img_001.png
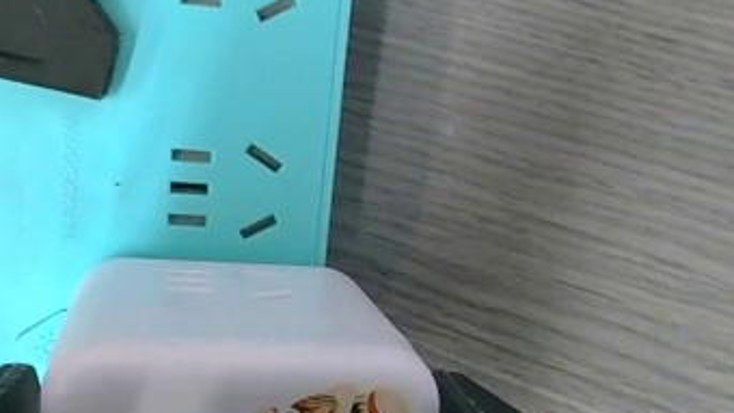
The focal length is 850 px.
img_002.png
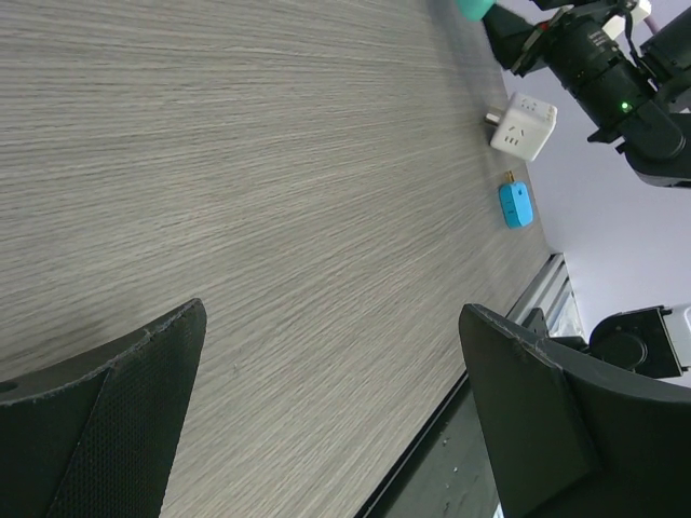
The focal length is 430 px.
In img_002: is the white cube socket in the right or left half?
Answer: Right
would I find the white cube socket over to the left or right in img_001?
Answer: Left
